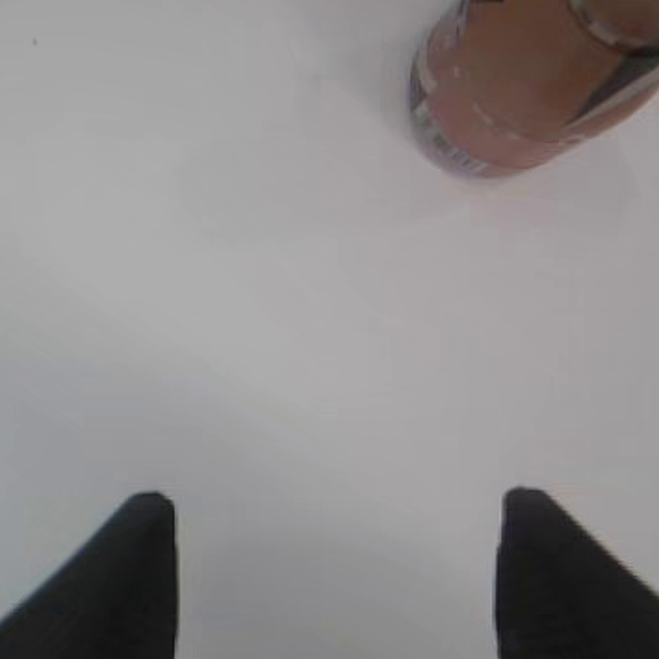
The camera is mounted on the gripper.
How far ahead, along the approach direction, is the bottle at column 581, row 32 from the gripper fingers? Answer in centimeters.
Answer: Around 11.5 cm to go.
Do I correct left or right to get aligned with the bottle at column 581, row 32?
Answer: Pretty sure it's right.
